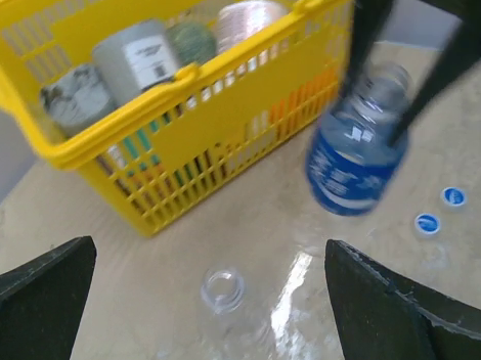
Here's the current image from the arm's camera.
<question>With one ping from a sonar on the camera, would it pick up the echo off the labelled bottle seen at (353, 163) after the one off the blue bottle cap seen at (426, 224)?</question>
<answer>no</answer>
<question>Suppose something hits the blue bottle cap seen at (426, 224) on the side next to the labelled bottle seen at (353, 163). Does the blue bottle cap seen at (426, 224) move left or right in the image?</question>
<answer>right</answer>
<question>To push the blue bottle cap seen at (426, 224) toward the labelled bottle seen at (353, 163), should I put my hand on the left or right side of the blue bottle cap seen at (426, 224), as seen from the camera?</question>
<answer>right</answer>
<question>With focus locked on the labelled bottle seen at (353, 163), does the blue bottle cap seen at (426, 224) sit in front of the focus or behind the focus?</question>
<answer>behind the focus</answer>
